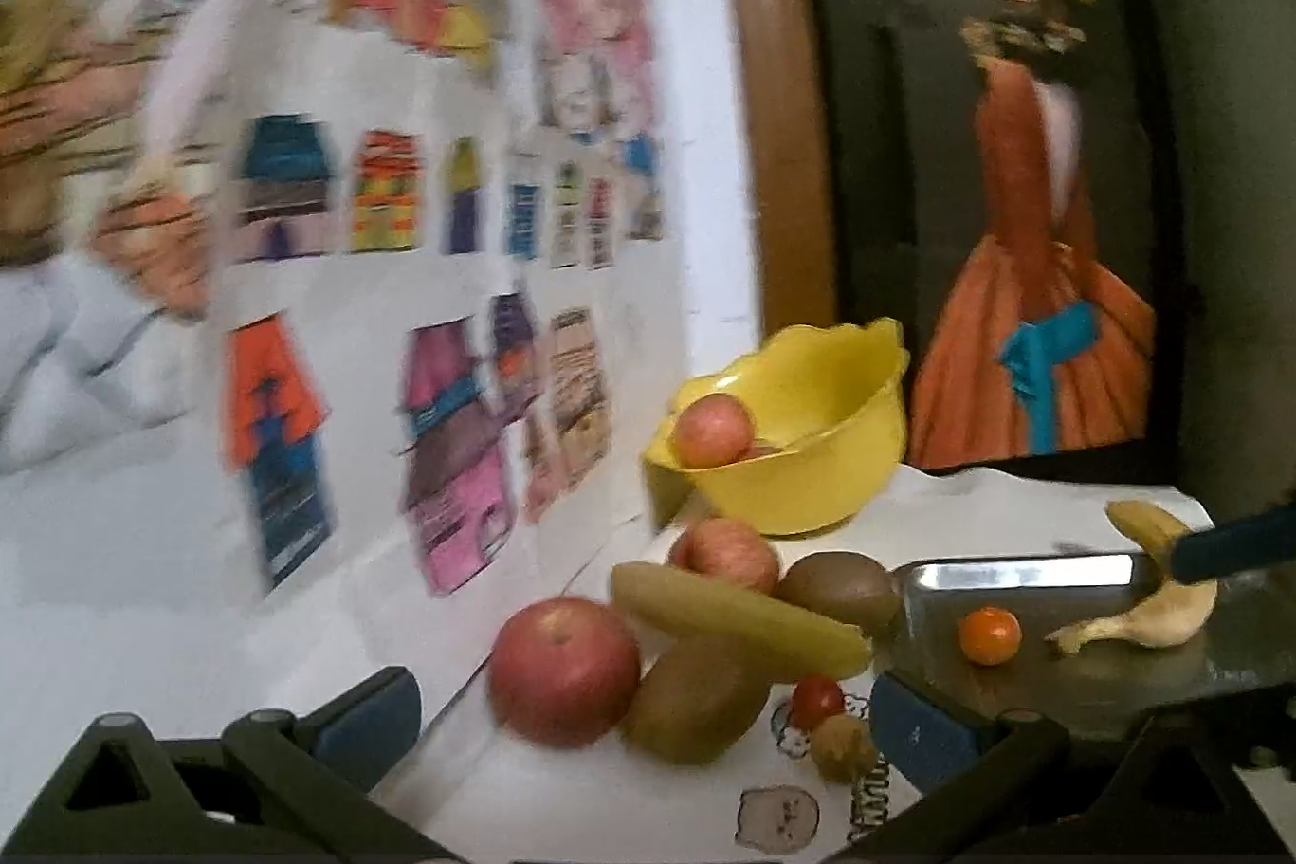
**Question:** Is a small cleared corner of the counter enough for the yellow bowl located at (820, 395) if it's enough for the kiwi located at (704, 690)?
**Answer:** No.

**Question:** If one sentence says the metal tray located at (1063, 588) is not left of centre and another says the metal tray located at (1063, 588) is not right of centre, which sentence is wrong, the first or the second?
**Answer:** The second.

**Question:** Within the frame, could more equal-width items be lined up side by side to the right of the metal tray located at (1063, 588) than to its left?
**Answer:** No.

